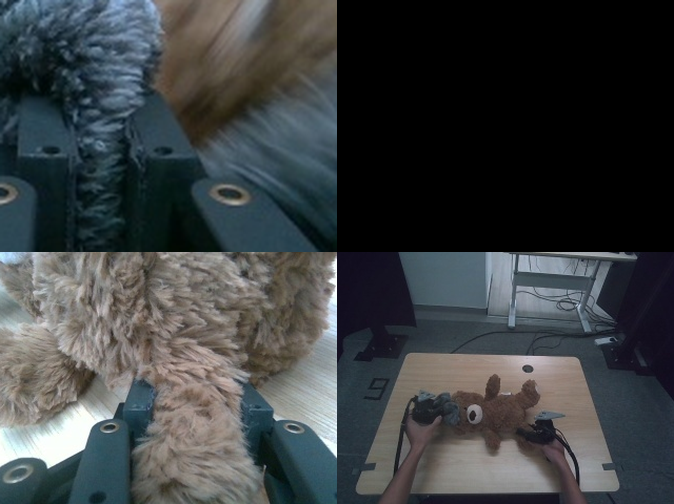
What depth does the camera see the spot at (302, 246) at?
69 millimetres.
please estimate depth for the grey knitted hat at (30, 52)
98 millimetres.
Can you tell if the spot at (112, 45) is more than 43 millimetres away from the camera?
Yes.
Tell me which of the spot at (217, 244) and the spot at (132, 41) is more distant from the lens.
The spot at (132, 41).
